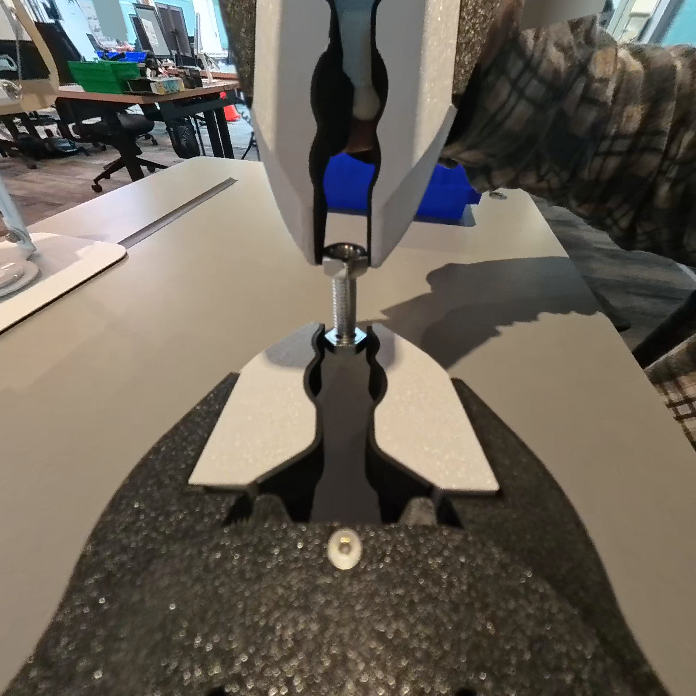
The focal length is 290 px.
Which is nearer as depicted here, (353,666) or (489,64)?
(353,666)

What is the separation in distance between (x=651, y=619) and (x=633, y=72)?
0.335 m

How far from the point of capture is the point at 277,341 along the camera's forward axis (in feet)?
0.887

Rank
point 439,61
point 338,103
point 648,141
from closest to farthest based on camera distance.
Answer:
point 439,61, point 338,103, point 648,141

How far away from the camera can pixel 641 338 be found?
1412 mm

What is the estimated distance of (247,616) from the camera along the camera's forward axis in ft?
0.138

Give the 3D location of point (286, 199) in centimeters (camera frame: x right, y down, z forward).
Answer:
(-2.2, -5.4, 10.7)

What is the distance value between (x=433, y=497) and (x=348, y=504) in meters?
0.129

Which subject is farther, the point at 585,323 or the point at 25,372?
the point at 585,323

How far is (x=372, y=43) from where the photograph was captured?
99 mm

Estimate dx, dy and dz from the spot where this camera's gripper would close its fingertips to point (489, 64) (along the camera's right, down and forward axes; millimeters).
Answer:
(83, -154, 26)

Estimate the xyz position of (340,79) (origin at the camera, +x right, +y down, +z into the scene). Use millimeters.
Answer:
(-3, -103, 112)

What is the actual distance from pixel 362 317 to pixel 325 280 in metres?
0.078

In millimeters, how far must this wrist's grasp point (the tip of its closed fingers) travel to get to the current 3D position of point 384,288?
207

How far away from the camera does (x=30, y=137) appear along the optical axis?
3.101 metres

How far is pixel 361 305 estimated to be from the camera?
1.020ft

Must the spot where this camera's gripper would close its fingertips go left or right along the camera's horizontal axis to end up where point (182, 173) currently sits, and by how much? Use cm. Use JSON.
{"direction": "left", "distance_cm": 34.6}

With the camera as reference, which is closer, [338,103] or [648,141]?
[338,103]

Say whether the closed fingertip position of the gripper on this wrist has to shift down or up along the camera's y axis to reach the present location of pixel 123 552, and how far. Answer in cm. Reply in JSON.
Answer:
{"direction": "down", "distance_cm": 4.6}

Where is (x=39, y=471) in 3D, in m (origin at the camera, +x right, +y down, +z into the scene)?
(-0.193, 0.077, 0.183)

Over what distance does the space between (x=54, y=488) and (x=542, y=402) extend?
33.8 cm

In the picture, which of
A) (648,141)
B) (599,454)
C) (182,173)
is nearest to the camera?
(599,454)

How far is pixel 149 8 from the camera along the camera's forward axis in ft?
7.682

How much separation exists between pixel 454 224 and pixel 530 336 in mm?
262

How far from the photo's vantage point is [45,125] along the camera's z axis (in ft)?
11.491

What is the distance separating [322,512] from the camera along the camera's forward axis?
0.563 feet

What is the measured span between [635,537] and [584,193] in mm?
267
